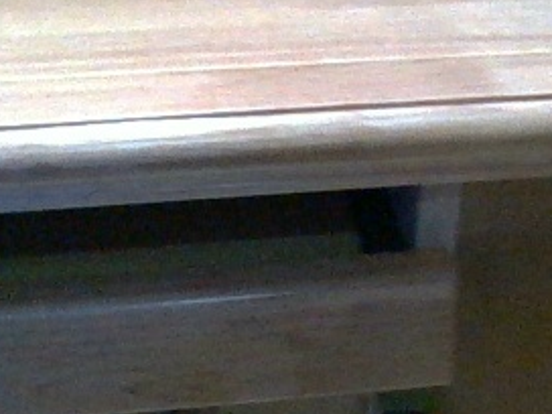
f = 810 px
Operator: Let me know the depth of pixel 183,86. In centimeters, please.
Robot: Maybe 26.7 cm.
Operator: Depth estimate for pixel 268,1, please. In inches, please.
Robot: I'd say 14.4 in.
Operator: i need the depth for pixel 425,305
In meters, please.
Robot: It's roughly 0.261 m from the lens.
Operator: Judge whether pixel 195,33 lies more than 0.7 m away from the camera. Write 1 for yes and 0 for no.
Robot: 0
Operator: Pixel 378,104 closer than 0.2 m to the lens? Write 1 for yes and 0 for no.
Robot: 0
